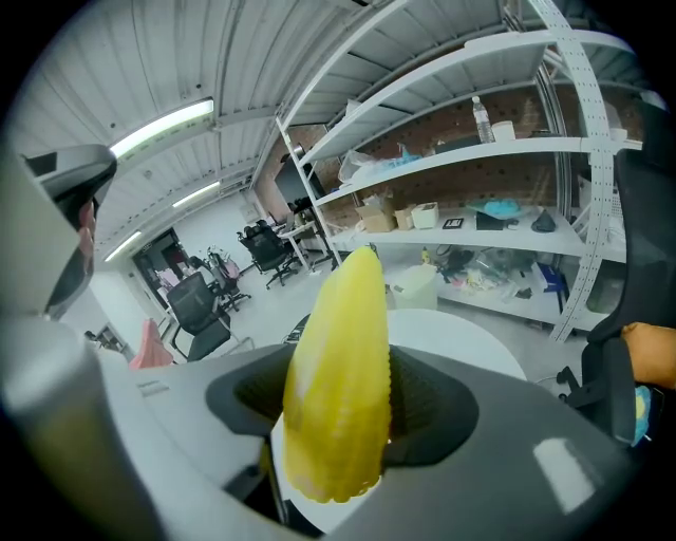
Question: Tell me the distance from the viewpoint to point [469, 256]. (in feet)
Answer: Maybe 3.5 feet.

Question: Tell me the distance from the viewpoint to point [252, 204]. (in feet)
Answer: Maybe 15.1 feet.

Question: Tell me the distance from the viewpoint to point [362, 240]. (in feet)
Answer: Maybe 4.3 feet.

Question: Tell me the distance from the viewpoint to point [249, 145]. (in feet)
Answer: Maybe 8.5 feet.

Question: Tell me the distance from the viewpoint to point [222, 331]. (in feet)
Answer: Maybe 3.6 feet.

